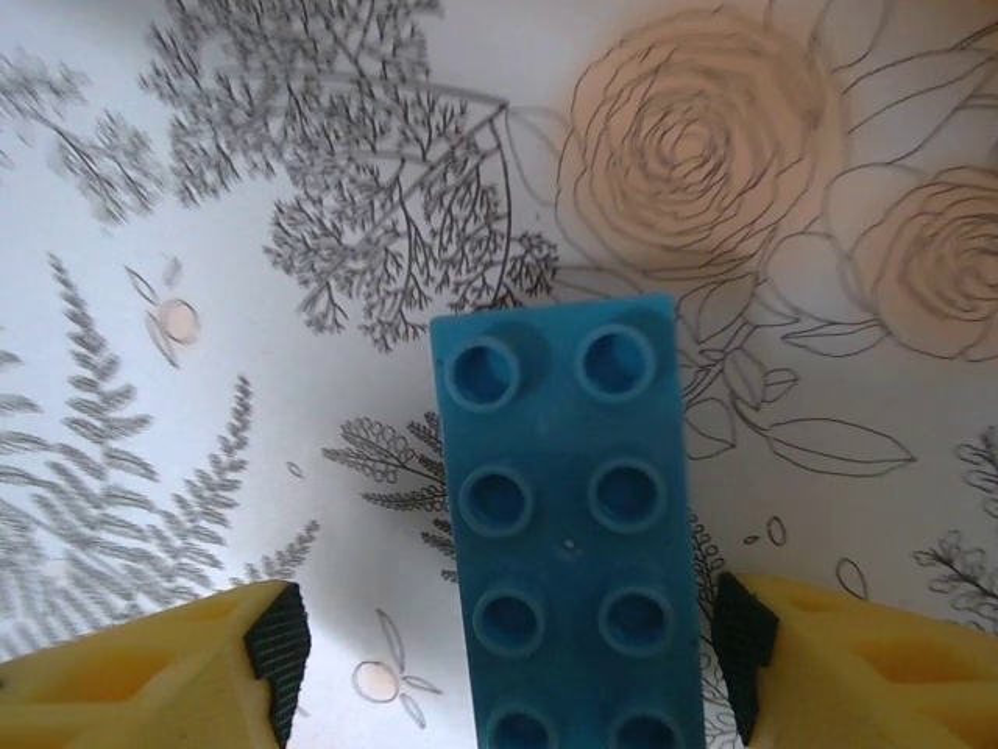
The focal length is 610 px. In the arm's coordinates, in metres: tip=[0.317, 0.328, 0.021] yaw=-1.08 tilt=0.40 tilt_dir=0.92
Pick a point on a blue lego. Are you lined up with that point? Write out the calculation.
Blue lego: pixel (559, 397)
Where the gripper would land: (511, 606)
Error right in the image ≈ 0.008 m
Error up in the image ≈ 0.034 m
Image right, in the arm's axes = (cos(yaw), sin(yaw)) = (cos(-1.08), sin(-1.08)) = (0.471, -0.882)
Image up, in the arm's axes = (-sin(yaw), cos(yaw)) = (0.882, 0.471)
Move = error right * image right + error up * image up = 0.008 * (0.471, -0.882) + 0.034 * (0.882, 0.471) = (0.034, 0.009) m
Goal = tip + move = (0.317, 0.328) + (0.034, 0.009) = (0.351, 0.337) m
Length of the move = sqrt(0.034^2 + 0.009^2) = 0.035 m
Lined up (within 0.02 m)? 0.035 >= 0.02, so no
